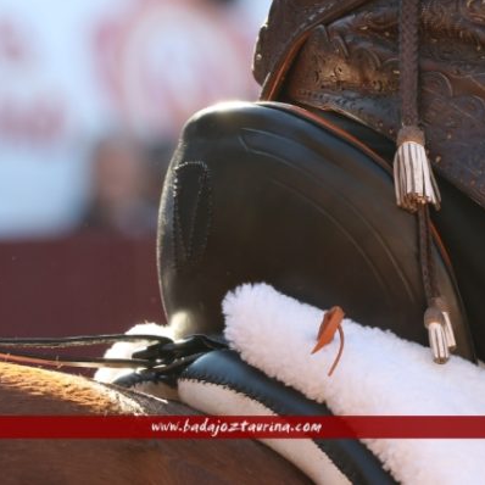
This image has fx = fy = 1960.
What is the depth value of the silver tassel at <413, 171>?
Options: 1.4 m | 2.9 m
1.4 m
